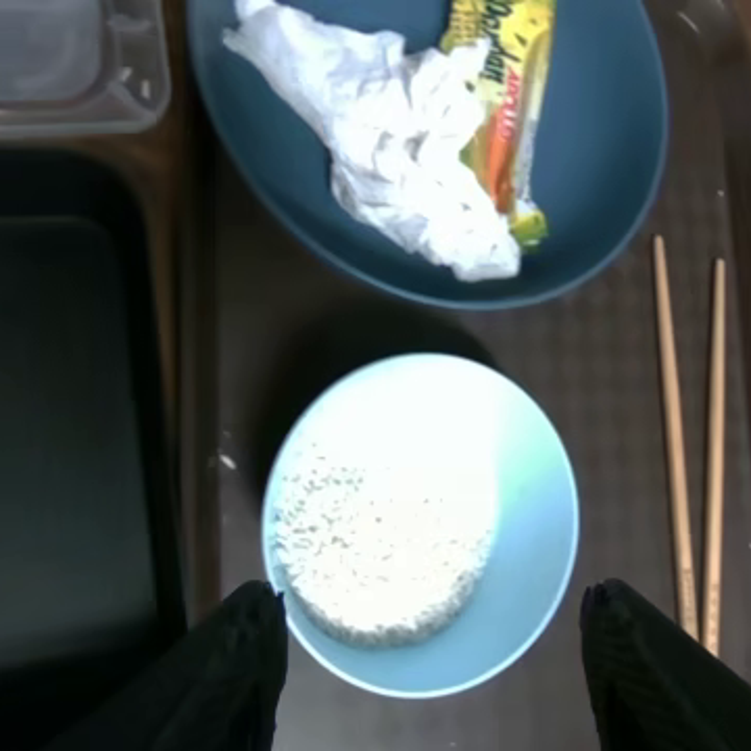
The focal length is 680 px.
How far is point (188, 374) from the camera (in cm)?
25.7
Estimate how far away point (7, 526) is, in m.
0.231
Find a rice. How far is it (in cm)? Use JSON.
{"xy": [384, 520], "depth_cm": 26.7}
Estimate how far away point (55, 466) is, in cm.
23.8
